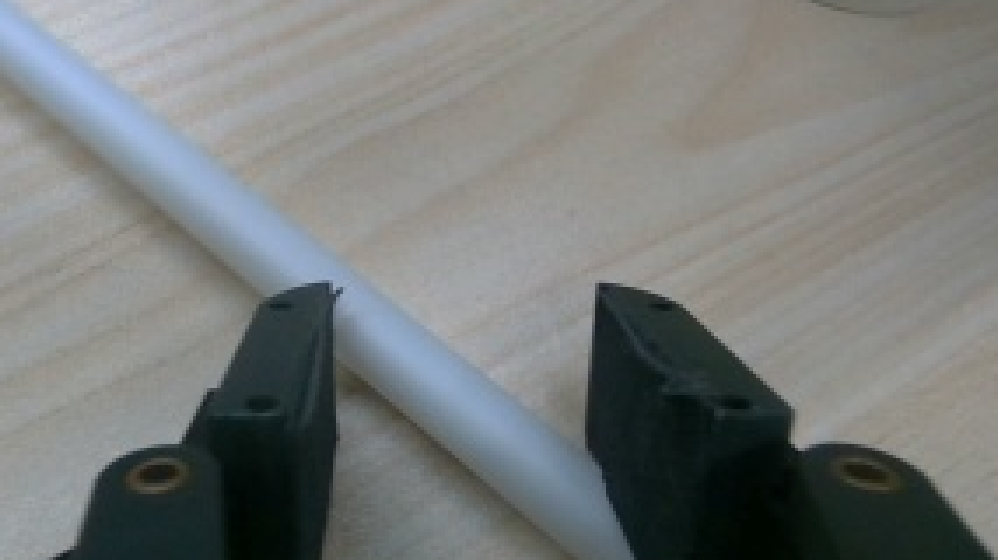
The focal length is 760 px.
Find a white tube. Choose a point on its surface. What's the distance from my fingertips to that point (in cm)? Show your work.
Where the fingertips would meet: at (471, 348), depth ≈ 11.4 cm
White tube: at (544, 474), depth ≈ 9.7 cm
Ahead = object depth - fingertip depth = 9.7 - 11.4 = -1.7 cm
Right of the fingertips ≈ 0.8 cm
Down from the fingertips ≈ 1.5 cm
Total distance = √(ahead² + right² + down²) = √((-1.7)² + 0.8² + 1.5²) = 2.4 cm
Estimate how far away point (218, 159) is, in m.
0.13
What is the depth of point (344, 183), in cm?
12.9
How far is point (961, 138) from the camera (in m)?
0.14
